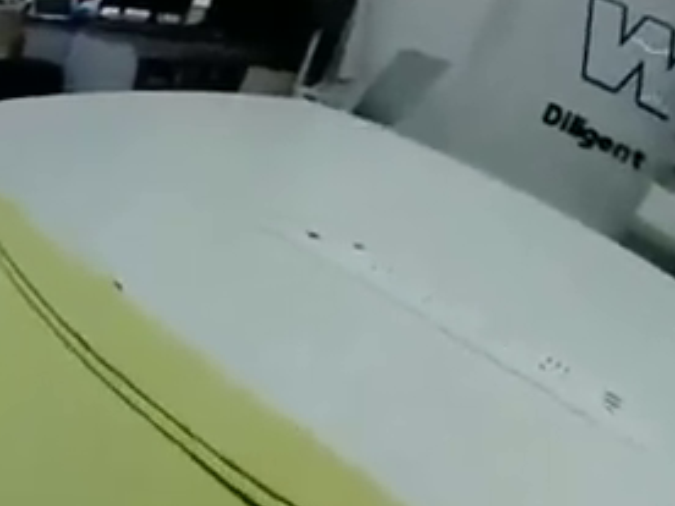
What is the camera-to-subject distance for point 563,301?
0.408 meters

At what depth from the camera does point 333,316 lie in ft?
0.898

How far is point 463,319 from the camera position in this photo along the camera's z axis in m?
0.316

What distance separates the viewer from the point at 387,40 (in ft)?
7.607

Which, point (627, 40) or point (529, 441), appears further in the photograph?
point (627, 40)

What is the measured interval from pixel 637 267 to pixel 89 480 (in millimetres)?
729

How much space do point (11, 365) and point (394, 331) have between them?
19.3 cm

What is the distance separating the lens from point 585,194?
2247 millimetres

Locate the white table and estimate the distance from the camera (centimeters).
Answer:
(632,492), 20.0 centimeters

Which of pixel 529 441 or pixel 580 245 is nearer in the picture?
pixel 529 441

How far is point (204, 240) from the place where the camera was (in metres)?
0.314

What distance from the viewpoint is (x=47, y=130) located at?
0.454 metres

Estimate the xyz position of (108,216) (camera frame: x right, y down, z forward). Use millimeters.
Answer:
(-147, -30, 311)

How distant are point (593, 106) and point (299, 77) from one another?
1408 mm

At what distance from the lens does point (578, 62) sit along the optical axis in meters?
2.166

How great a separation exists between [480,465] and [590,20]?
2521mm

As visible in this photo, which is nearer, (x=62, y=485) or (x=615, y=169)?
(x=62, y=485)

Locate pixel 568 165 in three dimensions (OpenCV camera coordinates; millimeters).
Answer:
(1071, -460, 2272)
